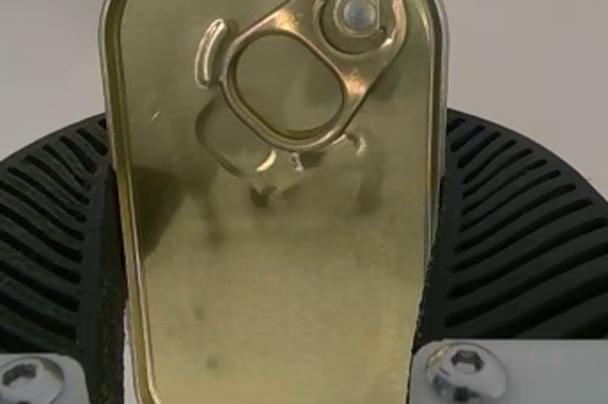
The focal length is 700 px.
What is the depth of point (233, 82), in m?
0.10
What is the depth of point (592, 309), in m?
0.08
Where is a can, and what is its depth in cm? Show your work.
Pixel: (273, 55)
Endpoints: (119, 199), (436, 199)
Apparent size = 436 - 119 = 317 px
Real size ≈ 4.7 cm
Depth = focal length · real size / apparent size = 700 · 4.7 / 317 = 10.4 cm
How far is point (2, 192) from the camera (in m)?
0.10
